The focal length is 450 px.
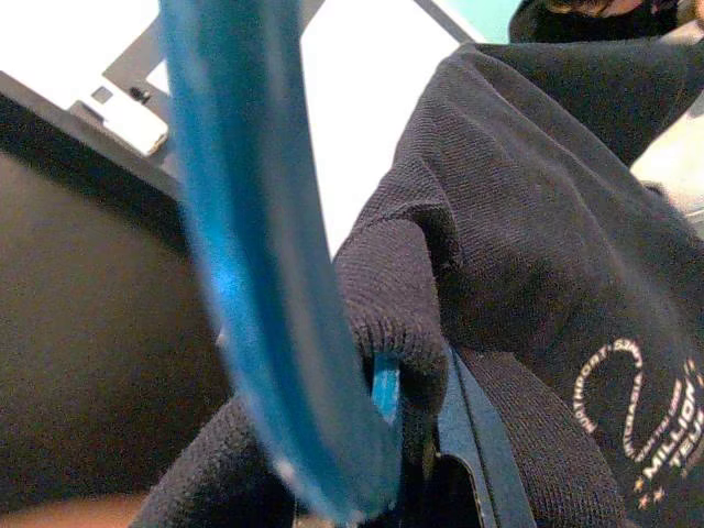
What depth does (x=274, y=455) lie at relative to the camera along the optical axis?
0.211 ft

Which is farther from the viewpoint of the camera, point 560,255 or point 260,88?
point 560,255

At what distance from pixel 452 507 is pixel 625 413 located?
0.109 m

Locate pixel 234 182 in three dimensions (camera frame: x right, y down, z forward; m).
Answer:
(-0.017, -0.011, 0.062)

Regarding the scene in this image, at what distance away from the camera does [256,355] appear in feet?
0.208

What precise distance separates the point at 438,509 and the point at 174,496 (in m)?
0.040

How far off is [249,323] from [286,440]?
0.018 meters

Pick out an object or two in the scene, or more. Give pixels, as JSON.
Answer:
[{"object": "blue hanger", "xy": [265, 276]}]

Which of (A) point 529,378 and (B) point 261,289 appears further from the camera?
(A) point 529,378

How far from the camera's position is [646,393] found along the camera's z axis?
5.85 inches

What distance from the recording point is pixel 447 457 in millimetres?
68

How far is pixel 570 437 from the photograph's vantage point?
0.102 metres

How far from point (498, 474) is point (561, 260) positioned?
8.1 centimetres

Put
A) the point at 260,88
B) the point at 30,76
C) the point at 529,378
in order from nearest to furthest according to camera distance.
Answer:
the point at 260,88 → the point at 529,378 → the point at 30,76

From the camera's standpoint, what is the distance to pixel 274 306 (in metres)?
0.063

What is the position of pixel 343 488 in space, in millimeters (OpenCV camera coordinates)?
(-1, 35, 65)

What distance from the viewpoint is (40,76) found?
0.737m

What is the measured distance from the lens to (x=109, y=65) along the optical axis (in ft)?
2.553
